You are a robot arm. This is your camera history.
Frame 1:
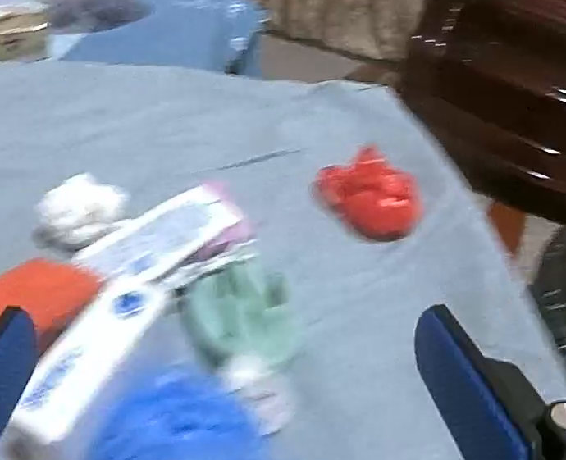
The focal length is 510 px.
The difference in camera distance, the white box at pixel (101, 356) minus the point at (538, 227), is -1085 millimeters.
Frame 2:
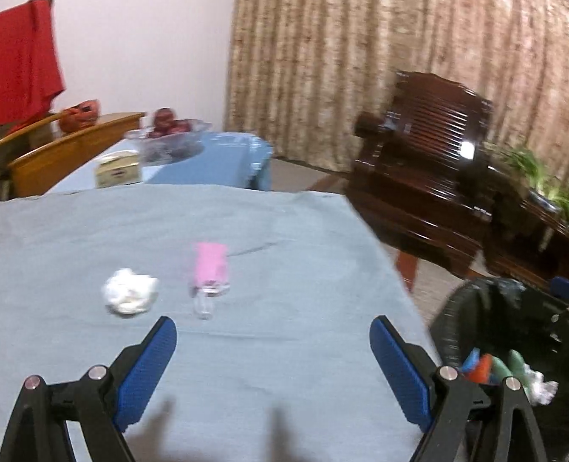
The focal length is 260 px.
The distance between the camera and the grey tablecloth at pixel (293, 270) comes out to 337 millimeters.
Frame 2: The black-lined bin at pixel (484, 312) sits 303 millimeters from the camera.
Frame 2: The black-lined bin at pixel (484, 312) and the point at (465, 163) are 1488 millimeters apart.
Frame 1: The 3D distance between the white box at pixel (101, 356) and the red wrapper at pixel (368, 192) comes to 244 millimeters.
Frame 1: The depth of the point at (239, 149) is 474 millimeters.
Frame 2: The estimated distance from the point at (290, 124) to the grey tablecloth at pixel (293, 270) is 2093 millimeters.
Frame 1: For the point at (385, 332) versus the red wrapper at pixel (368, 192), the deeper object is the red wrapper at pixel (368, 192).
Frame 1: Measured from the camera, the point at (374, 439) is 256 millimeters away.
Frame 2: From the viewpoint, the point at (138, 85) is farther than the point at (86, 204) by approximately 1028 millimeters.
